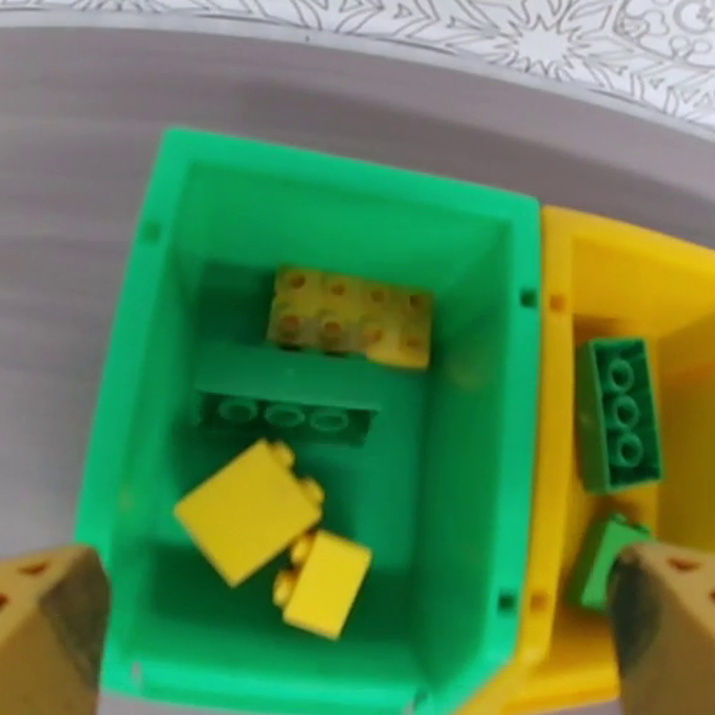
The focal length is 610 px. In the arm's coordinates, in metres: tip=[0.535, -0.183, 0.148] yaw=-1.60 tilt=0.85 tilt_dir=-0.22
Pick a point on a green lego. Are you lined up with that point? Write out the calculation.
Green lego: at (618, 432)
Going straight down, the gripper lands at: (286, 551)
Error right in the picture ≈ 0.138 m
Error up in the picture ≈ 0.040 m
Picture right, in the arm's axes = (cos(yaw), sin(yaw)) = (cos(-1.60), sin(-1.60)) = (-0.029, -1.000)
Picture up, in the arm's axes = (-sin(yaw), cos(yaw)) = (1.000, -0.029)
Move = error right * picture right + error up * picture up = 0.138 * (-0.029, -1.000) + 0.040 * (1.000, -0.029) = (0.036, -0.139) m
Target = tip + move = (0.535, -0.183) + (0.036, -0.139) = (0.571, -0.322) m
Length of the move = sqrt(0.036^2 + (-0.139)^2) = 0.144 m
Lined up (within 0.02 m)? 0.144 >= 0.02, so no
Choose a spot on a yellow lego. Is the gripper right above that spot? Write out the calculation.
Yellow lego: at (244, 516)
Going straight down, the gripper lands at: (286, 551)
Error right in the picture ≈ -0.013 m
Error up in the picture ≈ 0.012 m
Picture right, in the arm's axes = (cos(yaw), sin(yaw)) = (cos(-1.60), sin(-1.60)) = (-0.029, -1.000)
Picture up, in the arm's axes = (-sin(yaw), cos(yaw)) = (1.000, -0.029)
Move = error right * picture right + error up * picture up = -0.013 * (-0.029, -1.000) + 0.012 * (1.000, -0.029) = (0.012, 0.013) m
Target = tip + move = (0.535, -0.183) + (0.012, 0.013) = (0.547, -0.170) m
Length of the move = sqrt(0.012^2 + 0.013^2) = 0.018 m
Lined up (within 0.02 m)? 0.018 < 0.02, so yes
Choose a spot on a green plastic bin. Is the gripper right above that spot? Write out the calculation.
Green plastic bin: at (432, 489)
Going straight down, the gripper lands at: (286, 551)
Error right in the picture ≈ 0.055 m
Error up in the picture ≈ 0.022 m
Picture right, in the arm's axes = (cos(yaw), sin(yaw)) = (cos(-1.60), sin(-1.60)) = (-0.029, -1.000)
Picture up, in the arm's axes = (-sin(yaw), cos(yaw)) = (1.000, -0.029)
Move = error right * picture right + error up * picture up = 0.055 * (-0.029, -1.000) + 0.022 * (1.000, -0.029) = (0.020, -0.056) m
Target = tip + move = (0.535, -0.183) + (0.020, -0.056) = (0.555, -0.239) m
Length of the move = sqrt(0.020^2 + (-0.056)^2) = 0.059 m
Lined up (within 0.02 m)? 0.059 >= 0.02, so no
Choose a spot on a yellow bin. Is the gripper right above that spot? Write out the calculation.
Yellow bin: at (618, 280)
Going straight down, the gripper lands at: (286, 551)
Error right in the picture ≈ 0.120 m
Error up in the picture ≈ 0.095 m
Picture right, in the arm's axes = (cos(yaw), sin(yaw)) = (cos(-1.60), sin(-1.60)) = (-0.029, -1.000)
Picture up, in the arm's axes = (-sin(yaw), cos(yaw)) = (1.000, -0.029)
Move = error right * picture right + error up * picture up = 0.120 * (-0.029, -1.000) + 0.095 * (1.000, -0.029) = (0.092, -0.123) m
Target = tip + move = (0.535, -0.183) + (0.092, -0.123) = (0.627, -0.306) m
Length of the move = sqrt(0.092^2 + (-0.123)^2) = 0.154 m
Lined up (within 0.02 m)? 0.154 >= 0.02, so no
